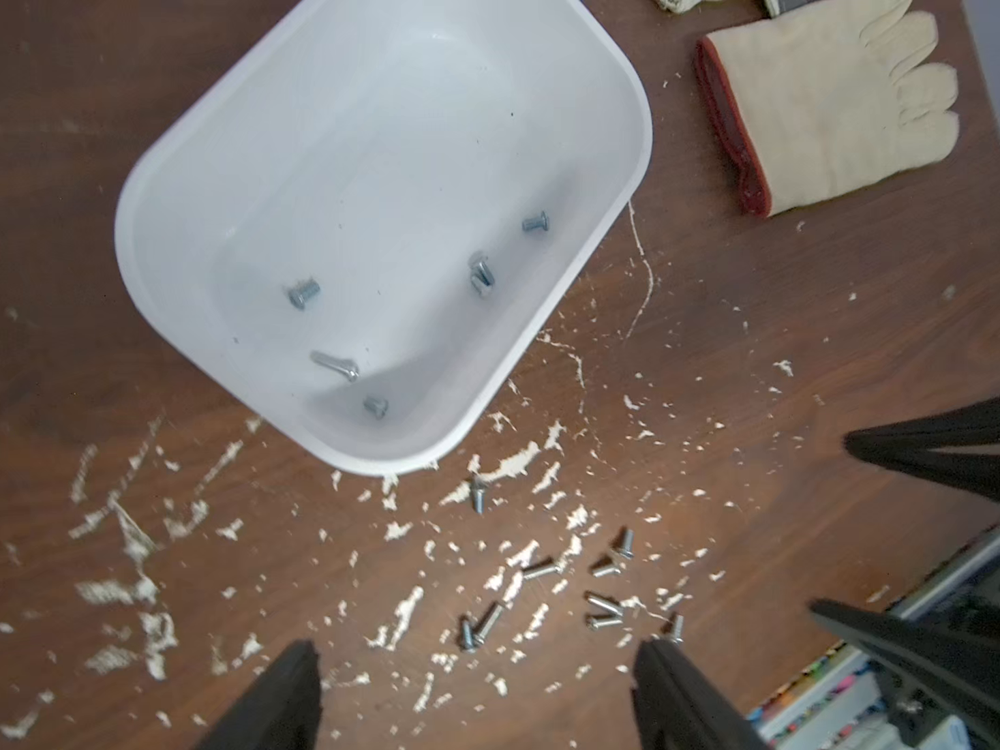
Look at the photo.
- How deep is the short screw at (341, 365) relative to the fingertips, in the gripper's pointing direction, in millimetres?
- Approximately 171 mm.
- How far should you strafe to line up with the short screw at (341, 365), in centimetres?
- Left: 7.1 cm.
